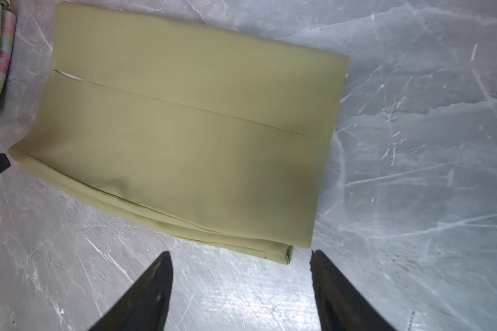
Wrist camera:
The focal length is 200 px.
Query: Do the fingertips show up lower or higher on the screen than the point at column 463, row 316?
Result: The fingertips are higher in the picture.
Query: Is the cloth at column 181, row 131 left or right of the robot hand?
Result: Left, that's it.
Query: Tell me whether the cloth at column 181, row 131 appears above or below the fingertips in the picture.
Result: The cloth at column 181, row 131 appears above the fingertips in the picture.
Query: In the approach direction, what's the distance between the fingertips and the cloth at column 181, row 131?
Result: 12.3 centimetres along the approach axis.
